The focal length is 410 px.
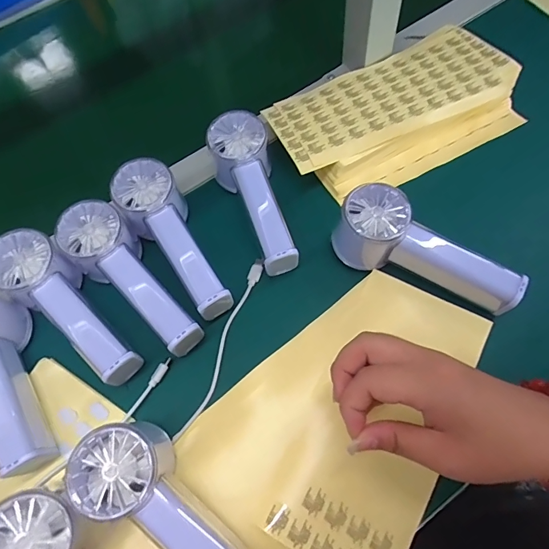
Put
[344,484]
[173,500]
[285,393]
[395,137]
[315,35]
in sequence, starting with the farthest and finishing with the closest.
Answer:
[315,35] → [395,137] → [285,393] → [344,484] → [173,500]

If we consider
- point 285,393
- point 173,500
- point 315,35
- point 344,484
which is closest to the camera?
point 173,500

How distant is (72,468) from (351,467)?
187 millimetres

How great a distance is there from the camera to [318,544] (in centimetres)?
27.4

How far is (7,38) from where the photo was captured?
0.65 metres

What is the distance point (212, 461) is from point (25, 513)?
0.12 m

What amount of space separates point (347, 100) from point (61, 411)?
39.0 centimetres

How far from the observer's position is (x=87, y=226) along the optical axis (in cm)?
34.0

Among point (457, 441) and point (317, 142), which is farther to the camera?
point (317, 142)

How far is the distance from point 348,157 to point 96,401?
0.31m

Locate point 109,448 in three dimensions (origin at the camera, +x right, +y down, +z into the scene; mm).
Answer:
(-105, 112, 260)

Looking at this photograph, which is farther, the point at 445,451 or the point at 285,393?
the point at 285,393

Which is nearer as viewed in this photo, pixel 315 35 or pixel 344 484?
pixel 344 484

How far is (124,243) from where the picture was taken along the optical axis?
347mm

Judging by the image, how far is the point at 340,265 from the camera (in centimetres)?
36.8

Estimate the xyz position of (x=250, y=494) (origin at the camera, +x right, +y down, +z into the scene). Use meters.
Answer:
(-0.017, 0.158, 0.290)

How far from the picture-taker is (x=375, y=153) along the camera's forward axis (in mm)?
390

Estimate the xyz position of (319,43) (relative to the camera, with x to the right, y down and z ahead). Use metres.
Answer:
(0.086, -0.443, 0.775)

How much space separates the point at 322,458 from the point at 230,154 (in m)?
0.27

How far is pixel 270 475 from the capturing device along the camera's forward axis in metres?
0.29

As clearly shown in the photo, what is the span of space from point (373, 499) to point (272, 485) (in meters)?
0.07

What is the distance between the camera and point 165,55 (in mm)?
915

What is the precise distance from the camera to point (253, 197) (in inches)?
14.17
